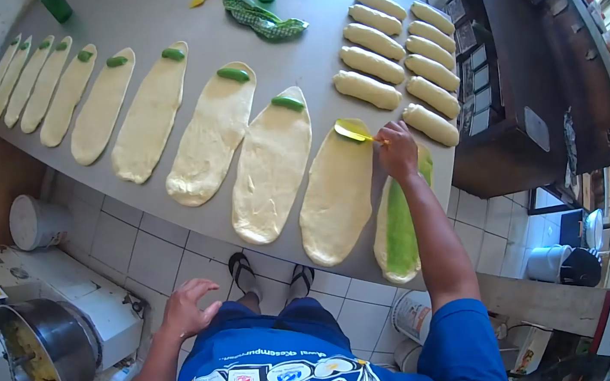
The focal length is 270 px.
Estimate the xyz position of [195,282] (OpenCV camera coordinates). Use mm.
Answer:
(-203, 177, 449)

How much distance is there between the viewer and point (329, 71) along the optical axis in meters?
0.602

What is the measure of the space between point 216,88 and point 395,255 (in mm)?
549

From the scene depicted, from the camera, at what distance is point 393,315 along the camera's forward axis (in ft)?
4.567

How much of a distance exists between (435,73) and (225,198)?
2.008 feet

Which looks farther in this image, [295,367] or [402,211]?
[402,211]

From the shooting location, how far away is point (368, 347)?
1408 millimetres

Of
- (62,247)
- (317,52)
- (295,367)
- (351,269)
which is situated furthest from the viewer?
(62,247)

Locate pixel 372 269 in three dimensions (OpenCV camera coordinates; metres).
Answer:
(0.150, 0.175, 0.554)

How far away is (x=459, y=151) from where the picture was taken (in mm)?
1250

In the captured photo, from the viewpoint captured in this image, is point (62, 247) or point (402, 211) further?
point (62, 247)

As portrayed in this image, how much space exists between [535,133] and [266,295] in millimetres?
1489

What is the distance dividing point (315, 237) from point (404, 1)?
801 mm

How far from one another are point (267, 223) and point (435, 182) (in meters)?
0.410

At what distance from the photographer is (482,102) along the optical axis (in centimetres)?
110.4

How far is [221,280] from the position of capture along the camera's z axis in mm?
1318

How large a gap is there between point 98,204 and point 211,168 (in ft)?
4.555

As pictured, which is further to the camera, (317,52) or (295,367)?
(317,52)

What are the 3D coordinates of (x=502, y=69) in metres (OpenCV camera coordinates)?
(0.929, -0.533, 0.870)

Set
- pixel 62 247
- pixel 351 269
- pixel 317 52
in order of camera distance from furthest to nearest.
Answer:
pixel 62 247, pixel 317 52, pixel 351 269

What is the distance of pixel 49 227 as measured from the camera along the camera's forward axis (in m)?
1.174

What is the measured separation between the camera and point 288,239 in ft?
1.715

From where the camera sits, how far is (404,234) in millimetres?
564
